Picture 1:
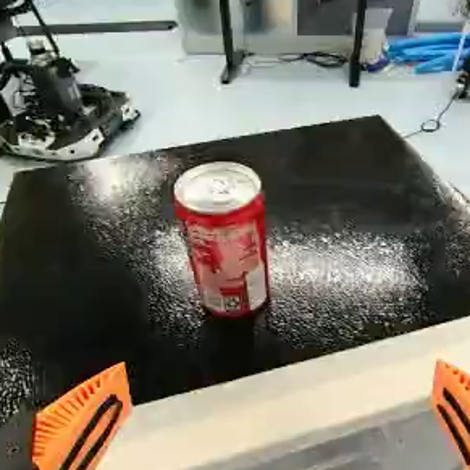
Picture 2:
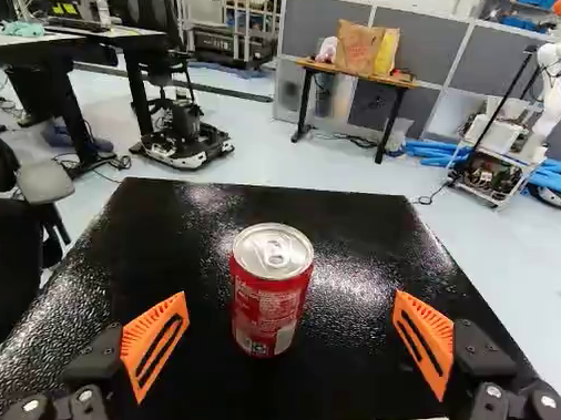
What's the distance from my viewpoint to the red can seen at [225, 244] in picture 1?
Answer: Close to 0.245 meters.
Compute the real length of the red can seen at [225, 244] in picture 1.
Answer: It comes to about 0.112 meters.
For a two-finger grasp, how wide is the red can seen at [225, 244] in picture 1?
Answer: 0.050 meters
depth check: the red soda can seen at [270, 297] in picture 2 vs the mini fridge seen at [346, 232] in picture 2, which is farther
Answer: The mini fridge, I'd say.
